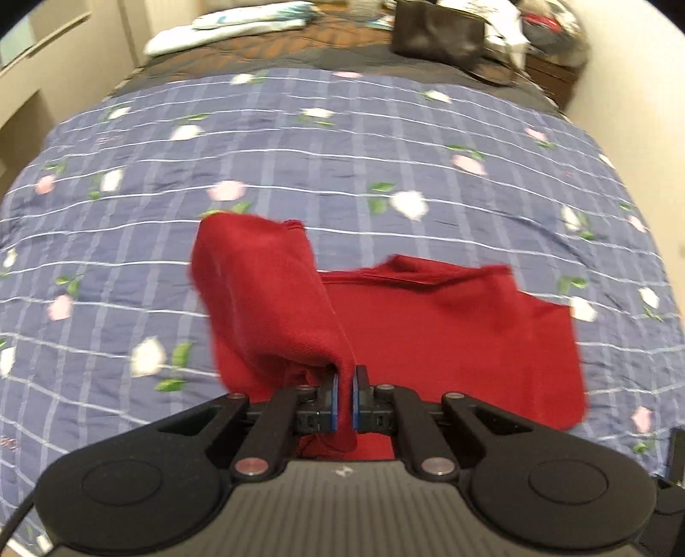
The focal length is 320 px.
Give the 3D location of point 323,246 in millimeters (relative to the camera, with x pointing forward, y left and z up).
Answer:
(395, 27, 64)

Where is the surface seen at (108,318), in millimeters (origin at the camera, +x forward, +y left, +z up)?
(330, 306, -26)

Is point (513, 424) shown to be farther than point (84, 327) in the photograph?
No

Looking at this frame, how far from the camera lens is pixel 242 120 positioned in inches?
19.38

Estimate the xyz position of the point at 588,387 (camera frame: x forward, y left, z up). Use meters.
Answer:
(0.316, -0.319, -0.116)

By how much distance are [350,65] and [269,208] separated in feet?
1.942

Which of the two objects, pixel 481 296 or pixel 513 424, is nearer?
pixel 513 424

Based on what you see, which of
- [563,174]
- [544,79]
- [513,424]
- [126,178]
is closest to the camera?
[513,424]

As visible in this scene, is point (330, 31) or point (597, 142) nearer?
point (597, 142)

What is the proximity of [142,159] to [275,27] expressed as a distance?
0.846m

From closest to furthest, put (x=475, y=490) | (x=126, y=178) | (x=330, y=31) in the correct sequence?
(x=475, y=490), (x=126, y=178), (x=330, y=31)

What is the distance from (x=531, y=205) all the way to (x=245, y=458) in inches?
20.98

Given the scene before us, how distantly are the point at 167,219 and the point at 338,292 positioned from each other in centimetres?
28.1

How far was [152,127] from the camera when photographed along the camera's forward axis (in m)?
0.491

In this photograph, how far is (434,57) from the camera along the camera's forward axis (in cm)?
73.1

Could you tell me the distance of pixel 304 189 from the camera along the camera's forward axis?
433mm

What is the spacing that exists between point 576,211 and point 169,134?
76.6 centimetres

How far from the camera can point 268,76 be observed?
0.561m

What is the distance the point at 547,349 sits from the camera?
0.309 metres

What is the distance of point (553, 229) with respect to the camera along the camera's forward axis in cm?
42.6

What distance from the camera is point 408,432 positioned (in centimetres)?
7.4

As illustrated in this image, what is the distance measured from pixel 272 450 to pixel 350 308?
271 mm

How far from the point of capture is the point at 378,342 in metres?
0.323
